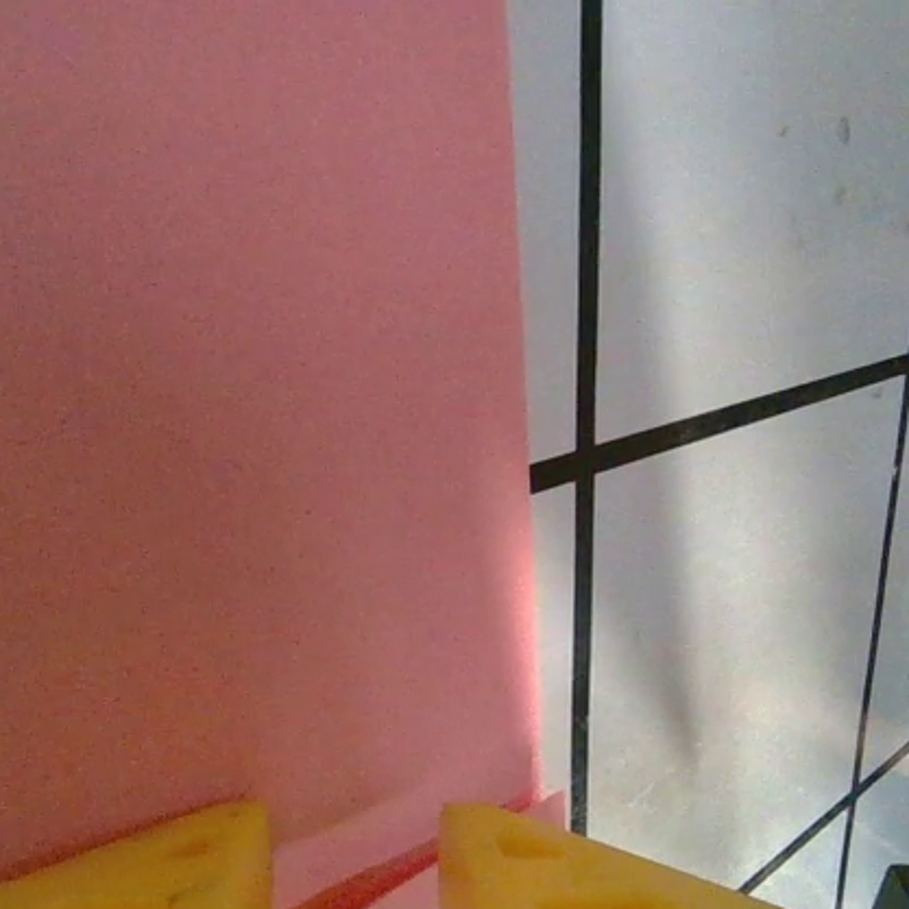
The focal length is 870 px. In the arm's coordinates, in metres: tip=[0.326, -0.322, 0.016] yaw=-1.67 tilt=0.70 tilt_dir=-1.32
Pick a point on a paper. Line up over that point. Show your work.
Paper: pixel (79, 437)
Going straight down, the gripper lands at: (318, 819)
Gap right in the picture ≈ -0.025 m
Gap up in the picture ≈ 0.046 m
Picture right, in the arm's axes = (cos(yaw), sin(yaw)) = (cos(-1.67), sin(-1.67)) = (-0.099, -0.995)
Picture up, in the arm's axes = (-sin(yaw), cos(yaw)) = (0.995, -0.099)
Move = gap right × picture right + gap up × picture up = -0.025 × (-0.099, -0.995) + 0.046 × (0.995, -0.099) = (0.048, 0.020) m
Goal = tip + move = (0.326, -0.322) + (0.048, 0.020) = (0.374, -0.302) m
Distance to move = √(0.048² + 0.020²) = 0.052 m
Lined up to begin with (within 0.02 m)? 0.052 ≥ 0.02, so no
